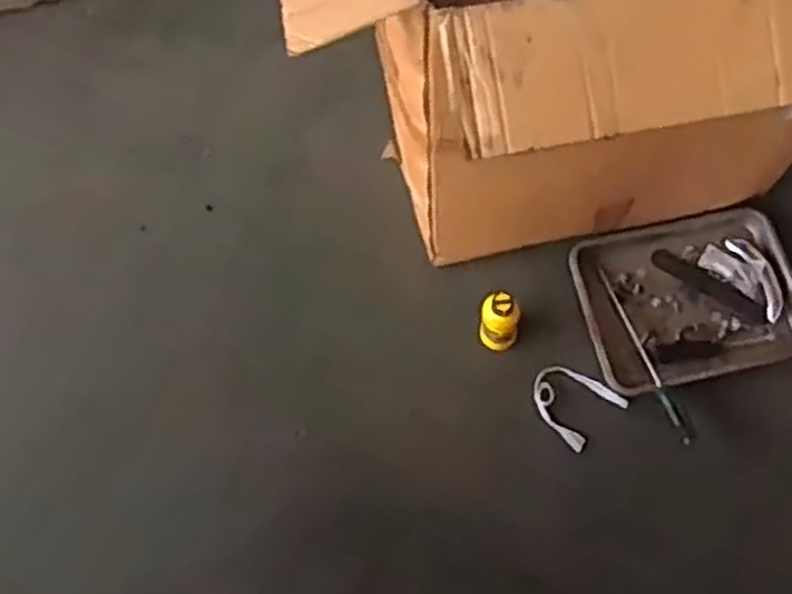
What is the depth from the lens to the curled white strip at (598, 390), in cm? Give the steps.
Edge pixels: (532, 386), (587, 442)
Actual size across the line of sight ≈ 13.2 cm
Apparent size = √((587 - 532)² + (442 - 386)²) = 78 px
Focal length ≈ 850 px
Depth = focal length × actual size / apparent size = 850 × 13.2 / 78 = 143.8 cm
